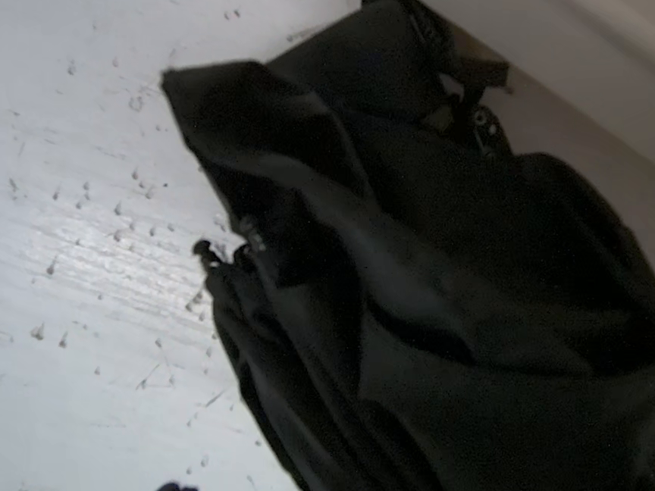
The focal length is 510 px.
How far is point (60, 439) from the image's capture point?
0.515 ft

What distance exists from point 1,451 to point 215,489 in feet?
0.194

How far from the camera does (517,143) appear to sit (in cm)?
12.1

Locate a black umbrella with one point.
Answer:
[433,319]

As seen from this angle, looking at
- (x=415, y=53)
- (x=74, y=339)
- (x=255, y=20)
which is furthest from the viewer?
(x=74, y=339)

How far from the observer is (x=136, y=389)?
151 mm

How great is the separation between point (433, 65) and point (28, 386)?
133 millimetres

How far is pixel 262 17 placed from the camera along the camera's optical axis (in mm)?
124

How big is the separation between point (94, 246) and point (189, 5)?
0.062 m

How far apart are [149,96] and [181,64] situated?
1.1 cm

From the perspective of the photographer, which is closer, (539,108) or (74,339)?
(539,108)

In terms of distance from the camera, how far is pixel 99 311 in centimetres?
14.7

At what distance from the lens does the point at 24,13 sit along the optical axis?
132 millimetres

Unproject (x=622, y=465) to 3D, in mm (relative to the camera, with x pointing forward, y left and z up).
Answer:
(70, -43, -30)

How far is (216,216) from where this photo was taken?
0.137 m

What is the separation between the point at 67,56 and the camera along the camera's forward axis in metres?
0.133

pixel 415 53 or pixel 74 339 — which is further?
pixel 74 339

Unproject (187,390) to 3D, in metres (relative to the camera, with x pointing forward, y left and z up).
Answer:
(0.149, 0.036, -0.036)
